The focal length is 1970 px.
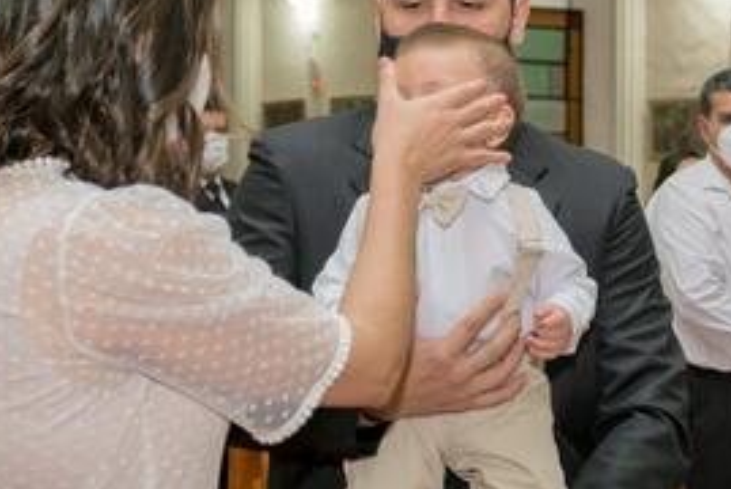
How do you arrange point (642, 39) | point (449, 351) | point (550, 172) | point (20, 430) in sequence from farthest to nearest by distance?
point (642, 39)
point (550, 172)
point (449, 351)
point (20, 430)

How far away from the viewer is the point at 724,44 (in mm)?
13611

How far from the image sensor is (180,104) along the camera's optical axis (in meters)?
1.77

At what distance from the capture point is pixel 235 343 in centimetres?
169

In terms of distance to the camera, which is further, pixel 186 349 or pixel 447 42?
pixel 447 42

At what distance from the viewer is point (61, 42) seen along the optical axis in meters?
1.70

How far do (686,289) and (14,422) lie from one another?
12.5 feet

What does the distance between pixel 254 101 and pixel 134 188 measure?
1464 centimetres

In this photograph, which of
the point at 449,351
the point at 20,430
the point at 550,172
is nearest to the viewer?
the point at 20,430

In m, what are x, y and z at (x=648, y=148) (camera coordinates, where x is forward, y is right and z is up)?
(14.17, 2.03, 0.69)

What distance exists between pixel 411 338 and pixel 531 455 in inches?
14.7

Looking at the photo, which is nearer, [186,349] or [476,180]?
[186,349]

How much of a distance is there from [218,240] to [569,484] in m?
0.74

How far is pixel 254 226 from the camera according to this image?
231 cm

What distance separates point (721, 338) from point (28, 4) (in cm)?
377

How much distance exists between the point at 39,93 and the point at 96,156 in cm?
7

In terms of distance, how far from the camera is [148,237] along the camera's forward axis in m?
1.65

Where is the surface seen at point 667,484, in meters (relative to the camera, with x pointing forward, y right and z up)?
(2.21, 0.34, -0.27)

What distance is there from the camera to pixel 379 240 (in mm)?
1813

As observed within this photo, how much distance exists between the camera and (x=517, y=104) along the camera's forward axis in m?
2.23

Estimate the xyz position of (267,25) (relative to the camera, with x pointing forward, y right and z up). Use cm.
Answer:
(1605, -79, 177)

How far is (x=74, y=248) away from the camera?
64.8 inches
